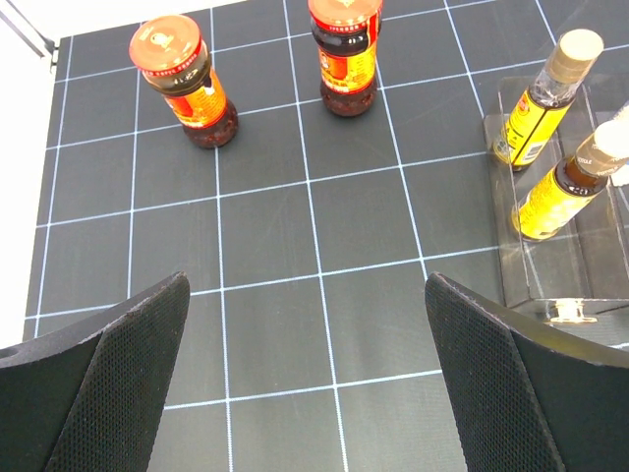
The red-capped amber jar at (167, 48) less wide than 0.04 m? no
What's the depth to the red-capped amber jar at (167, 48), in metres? 0.343 m or so.
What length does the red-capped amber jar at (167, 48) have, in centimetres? Maybe 13.8 cm.
